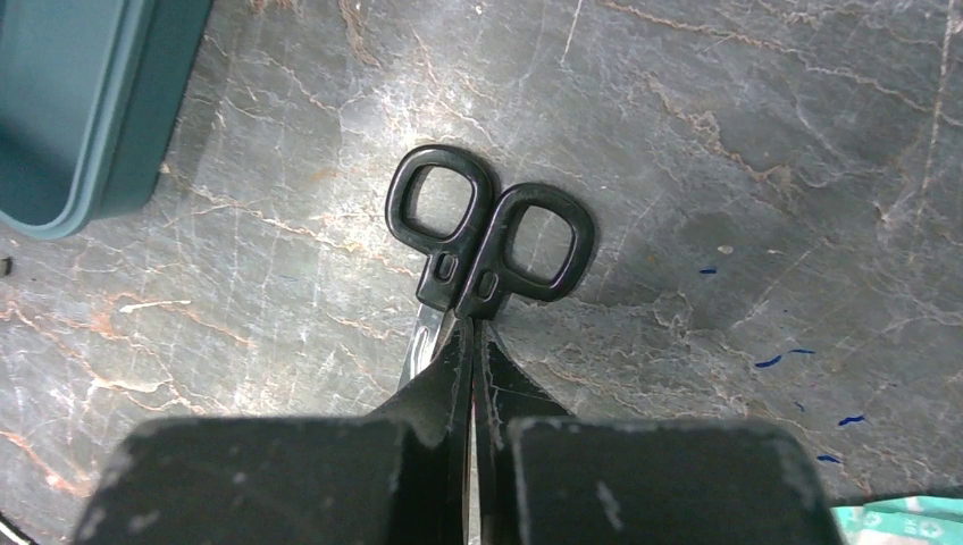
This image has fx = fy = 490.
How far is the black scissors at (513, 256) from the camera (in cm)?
14.8
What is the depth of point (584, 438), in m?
0.033
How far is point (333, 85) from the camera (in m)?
0.149
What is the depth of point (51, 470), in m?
0.223
